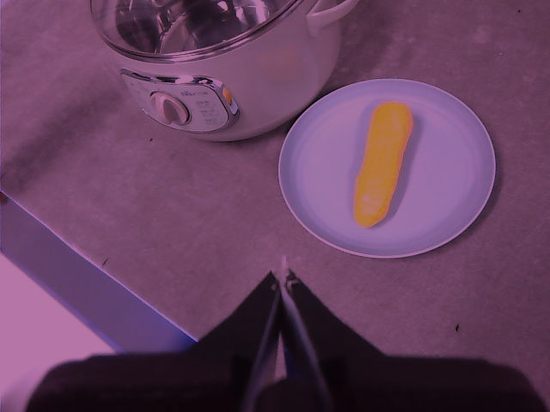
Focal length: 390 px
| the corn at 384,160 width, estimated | 3.5 cm |
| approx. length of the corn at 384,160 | 12.8 cm |
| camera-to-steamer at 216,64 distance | 33.2 cm |
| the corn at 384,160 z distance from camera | 35.7 cm |
